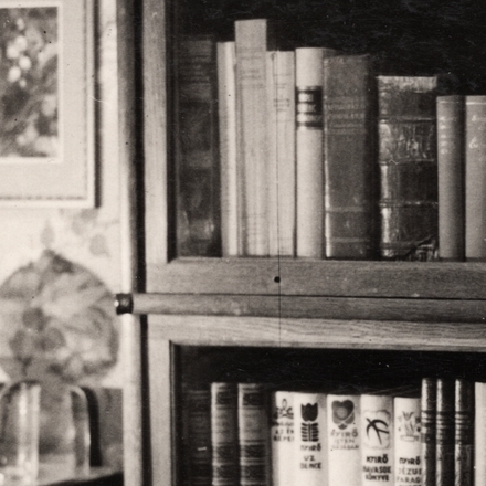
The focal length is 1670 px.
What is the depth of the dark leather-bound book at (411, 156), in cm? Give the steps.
Endpoints: (408, 76), (407, 259)
Physical size ≈ 21.1 cm
Size in pixels = √((408 − 407)² + (259 − 76)²) = 183 px
Distance from the camera = focal length × physical size / size in pixels = 1670 × 21.1 / 183 = 192.6 cm
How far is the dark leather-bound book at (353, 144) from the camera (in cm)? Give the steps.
Endpoints: (348, 55), (351, 259)
Physical size ≈ 23.7 cm
Size in pixels = √((351 − 348)² + (259 − 55)²) = 204 px
Distance from the camera = focal length × physical size / size in pixels = 1670 × 23.7 / 204 = 194.0 cm
